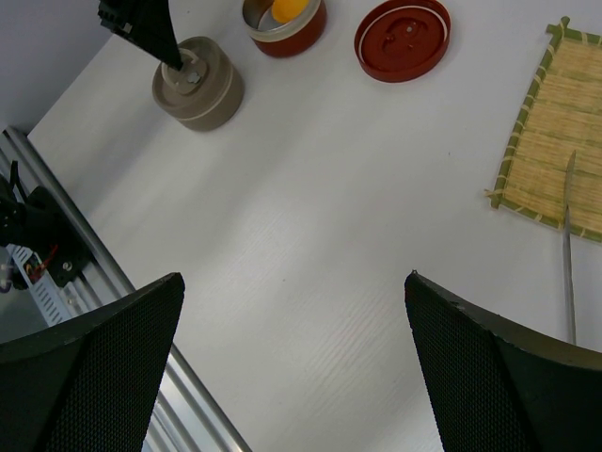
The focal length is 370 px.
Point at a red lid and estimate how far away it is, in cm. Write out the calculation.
Pixel: (402, 38)
Endpoints: (355, 40), (448, 40)
Size in pixels = 448 − 355 = 93 px
Real size ≈ 11.6 cm
Depth = focal length × real size / size in pixels = 370 × 11.6 / 93 = 46.2 cm
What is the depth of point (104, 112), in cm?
64.0
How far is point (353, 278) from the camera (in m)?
0.409
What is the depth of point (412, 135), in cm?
43.2
